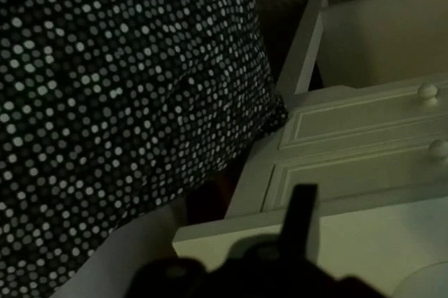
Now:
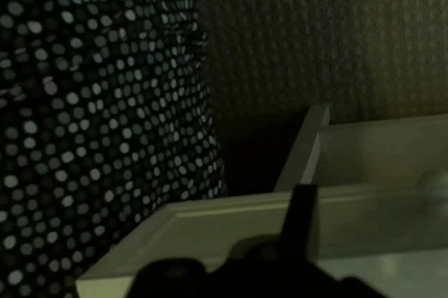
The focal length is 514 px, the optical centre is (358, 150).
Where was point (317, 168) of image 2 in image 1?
[320, 45]
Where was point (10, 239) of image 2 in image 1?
[139, 6]
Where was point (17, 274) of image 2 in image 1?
[146, 28]
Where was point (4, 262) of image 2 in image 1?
[138, 19]
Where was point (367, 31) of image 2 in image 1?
out of view
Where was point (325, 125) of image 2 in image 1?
[325, 6]
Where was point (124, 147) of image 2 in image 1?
out of view
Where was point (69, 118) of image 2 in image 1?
out of view
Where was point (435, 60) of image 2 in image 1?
out of view
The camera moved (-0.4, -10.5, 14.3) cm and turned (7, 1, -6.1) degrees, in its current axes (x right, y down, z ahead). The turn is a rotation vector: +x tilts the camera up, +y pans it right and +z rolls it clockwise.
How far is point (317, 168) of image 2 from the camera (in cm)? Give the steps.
Same point in image 1: (320, 45)
Lens distortion: small
With the camera's turn undone = (320, 45) rotated by (-7, -1, 6.1) degrees = (320, 105)
Disparity in y = 105 - 168 = -63 px
Pixels from centre = 105 - 150 = -45 px
Depth = (focal length · move down - pixels from centre · move ahead) / disparity = (514 · (-10.5) - (-45) · 14.3) / (-63) = (-5397 - (-643.5)) / (-63) = -4753.5 / (-63) = 75.5 cm
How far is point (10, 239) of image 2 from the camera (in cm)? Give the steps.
Same point in image 1: (139, 6)
Lens distortion: small
With the camera's turn undone = (139, 6) rotated by (-7, -1, 6.1) degrees = (148, 49)
Disparity in y = 49 - 239 = -190 px
Pixels from centre = 49 - 150 = -101 px
Depth = (focal length · move down - pixels from centre · move ahead) / disparity = (514 · (-10.5) - (-101) · 14.3) / (-190) = (-5397 - (-1444.3)) / (-190) = -3952.7 / (-190) = 20.8 cm
